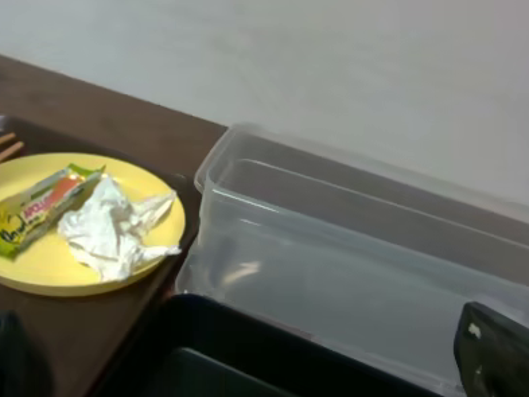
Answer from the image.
After going 3 inches forward, am I still short of the black tray near column 213, row 369?
yes
Aligning with the black tray near column 213, row 369. Lateral correction? Vertical correction, in inches?
left 0.5 inches and down 6.1 inches
State the lateral offset of the round yellow plate near column 45, row 272 with respect to the gripper tips. In inches, please.
left 5.4 inches
what's the forward distance to the round yellow plate near column 45, row 272 from the fingertips along the gripper's axis
In inches, please.
7.4 inches
